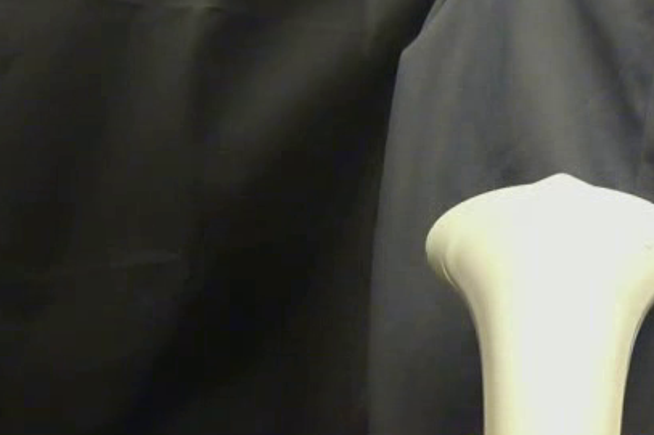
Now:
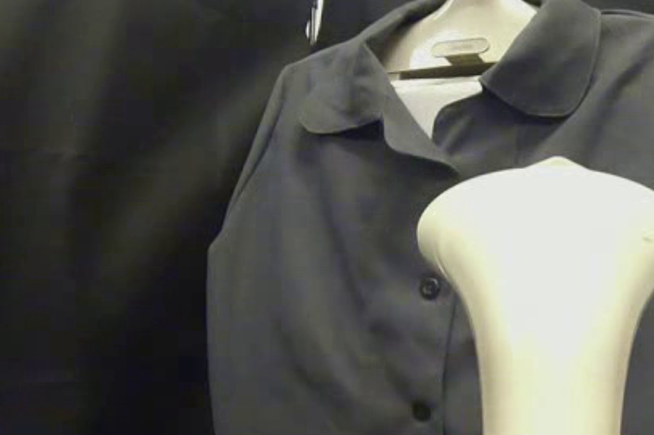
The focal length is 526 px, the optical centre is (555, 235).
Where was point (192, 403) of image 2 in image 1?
[310, 293]
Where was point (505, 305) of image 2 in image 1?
moved
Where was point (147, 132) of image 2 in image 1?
out of view
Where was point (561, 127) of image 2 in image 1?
out of view
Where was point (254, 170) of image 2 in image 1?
out of view
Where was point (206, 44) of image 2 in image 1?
out of view
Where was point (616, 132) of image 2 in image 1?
out of view
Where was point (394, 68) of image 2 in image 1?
out of view
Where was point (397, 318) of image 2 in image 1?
out of view
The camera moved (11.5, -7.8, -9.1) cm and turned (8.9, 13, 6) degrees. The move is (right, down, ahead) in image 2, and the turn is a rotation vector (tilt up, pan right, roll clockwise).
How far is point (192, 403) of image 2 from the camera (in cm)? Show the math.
Same point in image 1: (310, 293)
Lens distortion: too large to triangulate
Depth by eye: about 74.8 cm
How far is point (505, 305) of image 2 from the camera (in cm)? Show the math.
Same point in image 1: it moved, so can't triangulate
Depth by eye: about 14.1 cm
